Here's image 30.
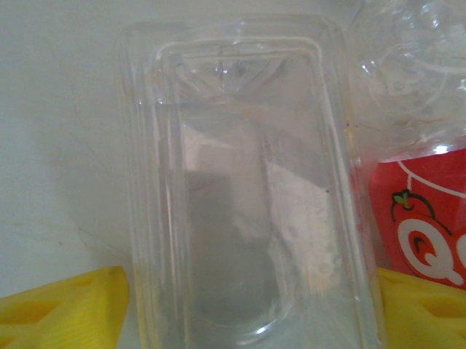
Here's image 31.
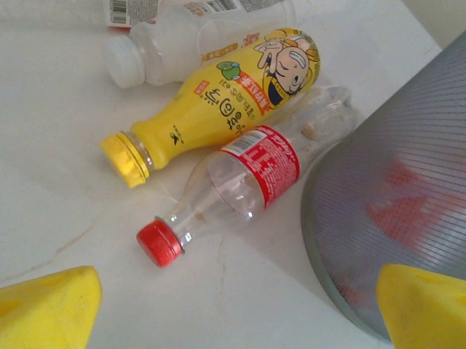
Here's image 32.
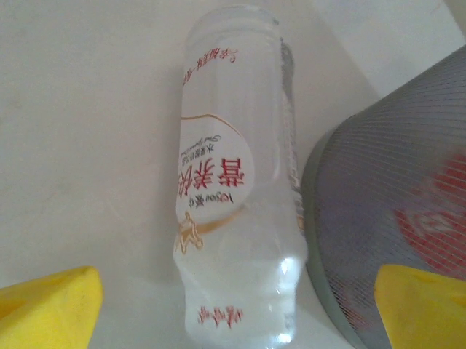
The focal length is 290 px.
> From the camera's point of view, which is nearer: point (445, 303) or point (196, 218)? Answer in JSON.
{"result": "point (445, 303)"}
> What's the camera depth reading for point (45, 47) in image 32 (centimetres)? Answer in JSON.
{"result_cm": 16.5}
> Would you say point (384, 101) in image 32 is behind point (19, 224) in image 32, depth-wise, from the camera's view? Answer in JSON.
{"result": true}
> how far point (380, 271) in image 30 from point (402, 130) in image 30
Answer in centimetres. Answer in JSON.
{"result_cm": 7.2}
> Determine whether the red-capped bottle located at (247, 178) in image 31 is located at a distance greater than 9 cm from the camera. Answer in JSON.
{"result": true}
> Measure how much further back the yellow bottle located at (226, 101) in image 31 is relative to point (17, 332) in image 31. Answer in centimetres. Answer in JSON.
{"result_cm": 16.3}
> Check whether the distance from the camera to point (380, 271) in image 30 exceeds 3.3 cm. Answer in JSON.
{"result": true}
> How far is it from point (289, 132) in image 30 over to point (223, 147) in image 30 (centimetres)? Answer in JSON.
{"result_cm": 2.8}
